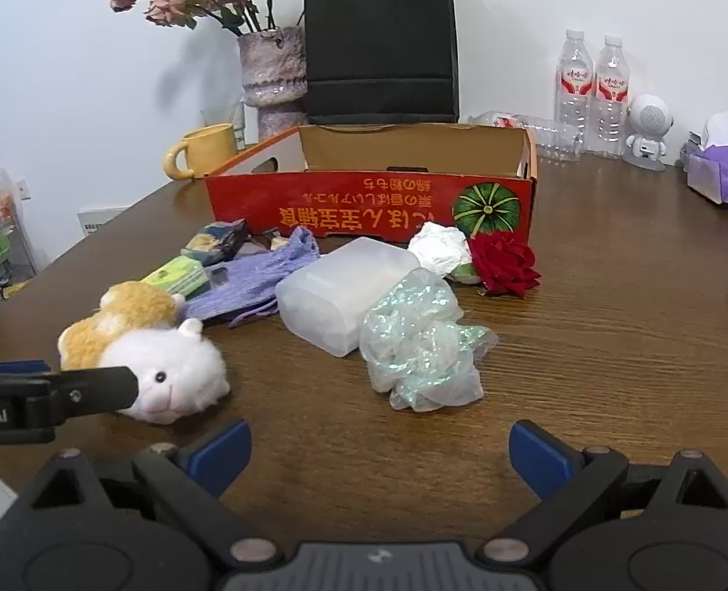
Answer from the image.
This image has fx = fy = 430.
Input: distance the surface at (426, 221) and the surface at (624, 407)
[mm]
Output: 230mm.
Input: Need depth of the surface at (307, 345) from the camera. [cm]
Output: 28.7cm.
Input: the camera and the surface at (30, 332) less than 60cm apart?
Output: Yes.
